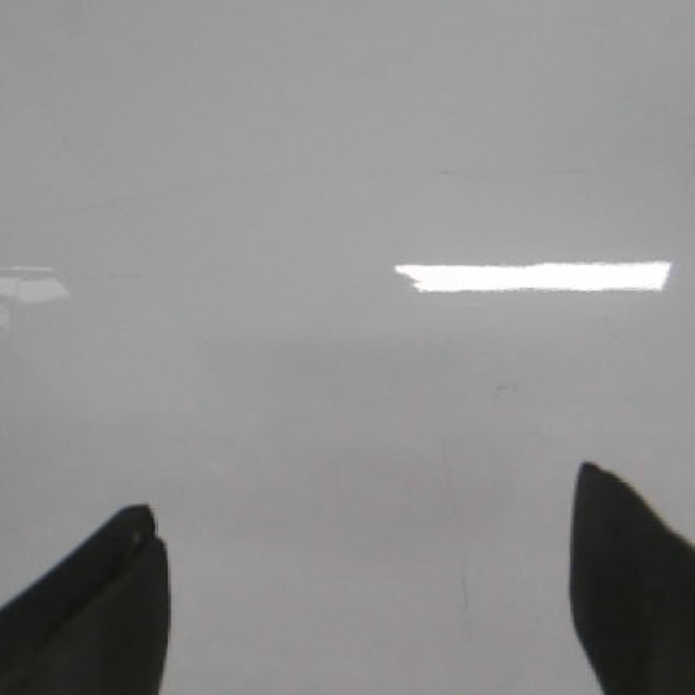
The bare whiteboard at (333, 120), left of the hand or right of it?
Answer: left
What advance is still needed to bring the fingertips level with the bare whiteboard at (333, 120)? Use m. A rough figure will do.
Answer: approximately 0.29 m
